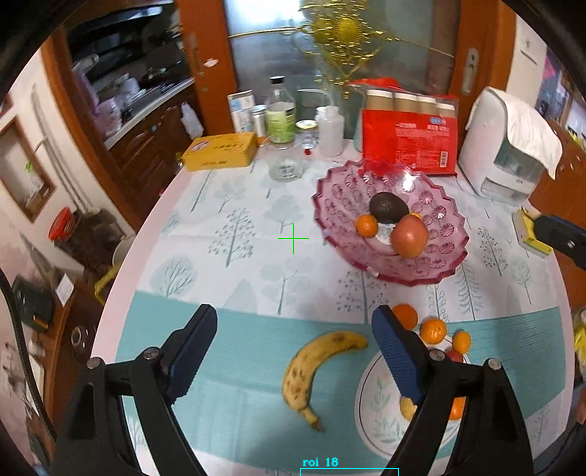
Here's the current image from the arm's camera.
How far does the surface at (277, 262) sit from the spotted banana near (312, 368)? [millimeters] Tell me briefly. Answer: Roughly 178 mm in a straight line.
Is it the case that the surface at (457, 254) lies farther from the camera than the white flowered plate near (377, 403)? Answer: Yes.
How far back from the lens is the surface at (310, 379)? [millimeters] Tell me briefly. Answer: That's 245 mm.
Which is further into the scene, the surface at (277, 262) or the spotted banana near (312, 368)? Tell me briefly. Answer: That would be the surface at (277, 262).
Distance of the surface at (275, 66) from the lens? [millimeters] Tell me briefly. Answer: Roughly 459 mm.
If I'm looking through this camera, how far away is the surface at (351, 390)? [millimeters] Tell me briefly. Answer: About 249 mm from the camera.
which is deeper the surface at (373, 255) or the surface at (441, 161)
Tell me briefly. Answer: It would be the surface at (441, 161).
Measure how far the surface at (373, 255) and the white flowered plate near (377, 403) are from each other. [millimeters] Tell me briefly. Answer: Approximately 231 mm.
